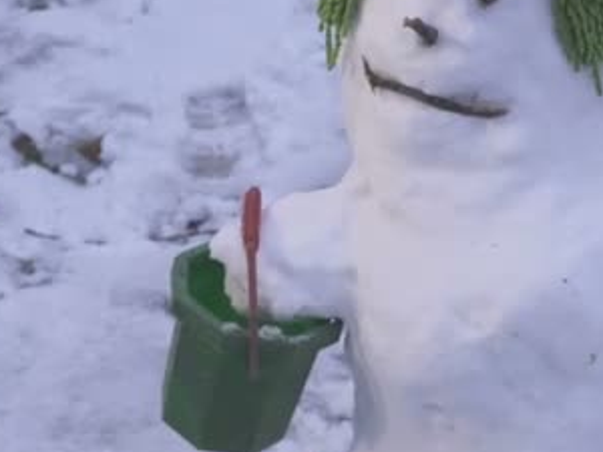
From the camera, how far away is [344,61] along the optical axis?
6.01 feet

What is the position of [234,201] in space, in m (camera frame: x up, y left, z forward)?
(0.05, 0.13, 3.11)

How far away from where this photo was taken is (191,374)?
6.26 feet

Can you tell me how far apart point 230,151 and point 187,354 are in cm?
134

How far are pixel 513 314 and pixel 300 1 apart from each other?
1.97m

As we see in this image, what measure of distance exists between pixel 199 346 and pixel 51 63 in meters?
1.68

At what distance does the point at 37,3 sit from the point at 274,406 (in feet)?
6.19

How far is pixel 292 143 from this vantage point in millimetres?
3205

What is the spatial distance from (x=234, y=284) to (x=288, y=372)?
12cm

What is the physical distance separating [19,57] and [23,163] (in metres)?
0.34

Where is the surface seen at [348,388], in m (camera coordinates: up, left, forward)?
(-0.28, -0.08, 2.73)

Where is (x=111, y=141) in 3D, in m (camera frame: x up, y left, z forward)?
(0.17, 0.38, 3.21)

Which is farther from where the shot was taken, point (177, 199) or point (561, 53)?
point (177, 199)

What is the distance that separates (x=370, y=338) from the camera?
183cm

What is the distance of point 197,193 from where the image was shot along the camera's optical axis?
3119 mm

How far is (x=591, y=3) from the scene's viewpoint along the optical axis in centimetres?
167

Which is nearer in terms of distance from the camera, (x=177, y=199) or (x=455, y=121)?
(x=455, y=121)

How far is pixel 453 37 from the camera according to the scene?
1659 mm

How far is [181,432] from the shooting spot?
77.8 inches

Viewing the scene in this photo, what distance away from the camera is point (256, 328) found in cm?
184
